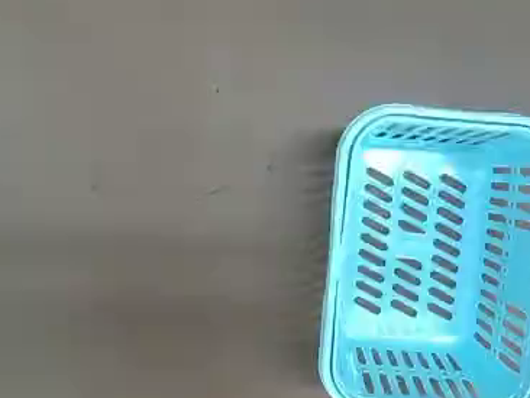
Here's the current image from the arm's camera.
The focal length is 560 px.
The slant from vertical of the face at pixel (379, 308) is 89°.
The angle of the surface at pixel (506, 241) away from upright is 4°.
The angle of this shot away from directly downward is 4°.
